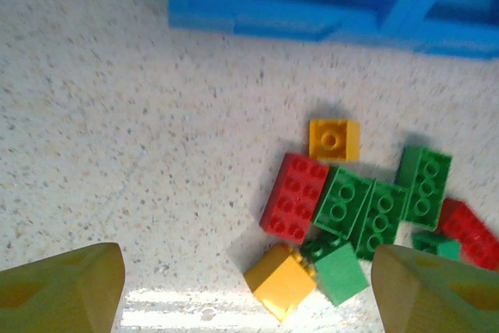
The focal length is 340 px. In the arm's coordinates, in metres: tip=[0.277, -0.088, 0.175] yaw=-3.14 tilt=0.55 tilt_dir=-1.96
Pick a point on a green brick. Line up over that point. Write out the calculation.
Green brick: at (346, 190)
Spot straight below the gripper: (197, 189)
Offset right in the picture ≈ 0.116 m
Offset up in the picture ≈ -0.002 m
Picture right, in the arm's axes = (cos(yaw), sin(yaw)) = (cos(-3.14), sin(-3.14)) = (-1.000, -0.002)
Picture up, in the arm's axes = (-sin(yaw), cos(yaw)) = (0.002, -1.000)
Move = offset right × picture right + offset up × picture up = 0.116 × (-1.000, -0.002) + (-0.002) × (0.002, -1.000) = (-0.116, 0.002) m
Target = tip + move = (0.277, -0.088) + (-0.116, 0.002) = (0.161, -0.086) m
Length of the move = √((-0.116)² + 0.002²) = 0.116 m
Already lined up (within 0.02 m)? 0.116 ≥ 0.02, so no
